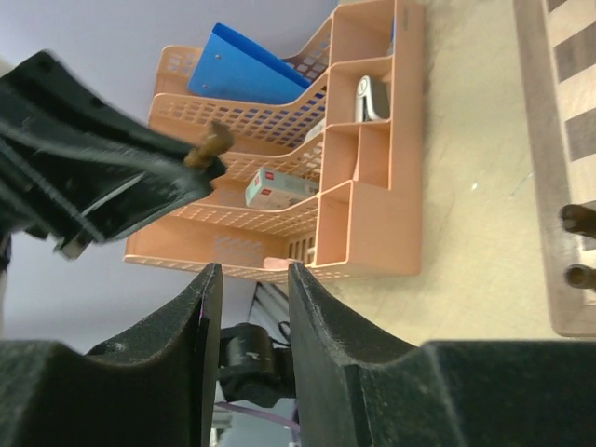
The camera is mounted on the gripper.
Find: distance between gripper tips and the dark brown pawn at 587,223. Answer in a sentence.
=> The gap from the gripper tips to the dark brown pawn at 587,223 is around 20.4 centimetres.
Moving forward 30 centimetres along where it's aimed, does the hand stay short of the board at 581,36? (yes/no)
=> no
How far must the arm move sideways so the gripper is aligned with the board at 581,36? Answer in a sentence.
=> To be in line with the board at 581,36, the fingertips should slide 22.3 centimetres to the right.
